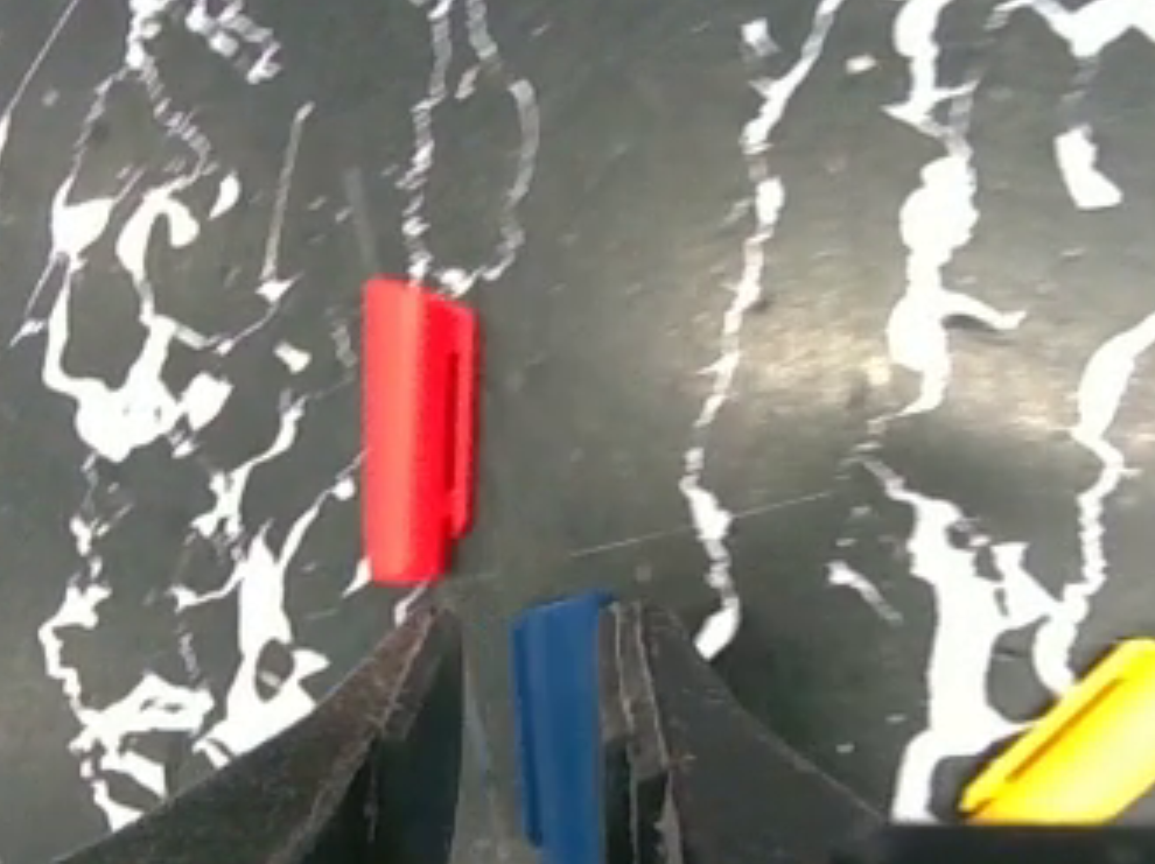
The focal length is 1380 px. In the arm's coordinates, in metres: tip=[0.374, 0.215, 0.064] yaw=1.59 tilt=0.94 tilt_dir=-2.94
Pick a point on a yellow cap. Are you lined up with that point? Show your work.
Yellow cap: pixel (1107, 725)
Spot straight below the gripper: (600, 608)
Gap right in the image ≈ 0.066 m
Gap up in the image ≈ -0.014 m
Image right, in the arm's axes = (cos(yaw), sin(yaw)) = (cos(1.59), sin(1.59)) = (-0.019, 1.000)
Image up, in the arm's axes = (-sin(yaw), cos(yaw)) = (-1.000, -0.019)
Move = gap right * image right + gap up * image up = 0.066 * (-0.019, 1.000) + (-0.014) * (-1.000, -0.019) = (0.013, 0.066) m
Goal = tip + move = (0.374, 0.215) + (0.013, 0.066) = (0.387, 0.281) m
Length of the move = sqrt(0.013^2 + 0.066^2) = 0.067 m
Lined up (within 0.02 m)? 0.067 >= 0.02, so no
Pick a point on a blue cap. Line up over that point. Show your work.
Blue cap: pixel (554, 795)
Spot straight below the gripper: (600, 608)
Gap right in the image ≈ -0.006 m
Gap up in the image ≈ -0.026 m
Image right, in the arm's axes = (cos(yaw), sin(yaw)) = (cos(1.59), sin(1.59)) = (-0.019, 1.000)
Image up, in the arm's axes = (-sin(yaw), cos(yaw)) = (-1.000, -0.019)
Move = gap right * image right + gap up * image up = -0.006 * (-0.019, 1.000) + (-0.026) * (-1.000, -0.019) = (0.026, -0.006) m
Goal = tip + move = (0.374, 0.215) + (0.026, -0.006) = (0.400, 0.209) m
Length of the move = sqrt(0.026^2 + (-0.006)^2) = 0.027 m
Lined up already (within 0.02 m)? 0.027 >= 0.02, so no
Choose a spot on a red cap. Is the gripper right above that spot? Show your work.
Red cap: pixel (418, 435)
Spot straight below the gripper: (600, 608)
Gap right in the image ≈ -0.025 m
Gap up in the image ≈ 0.023 m
Image right, in the arm's axes = (cos(yaw), sin(yaw)) = (cos(1.59), sin(1.59)) = (-0.019, 1.000)
Image up, in the arm's axes = (-sin(yaw), cos(yaw)) = (-1.000, -0.019)
Move = gap right * image right + gap up * image up = -0.025 * (-0.019, 1.000) + 0.023 * (-1.000, -0.019) = (-0.023, -0.025) m
Goal = tip + move = (0.374, 0.215) + (-0.023, -0.025) = (0.351, 0.190) m
Length of the move = sqrt((-0.023)^2 + (-0.025)^2) = 0.034 m
Lined up (within 0.02 m)? 0.034 >= 0.02, so no
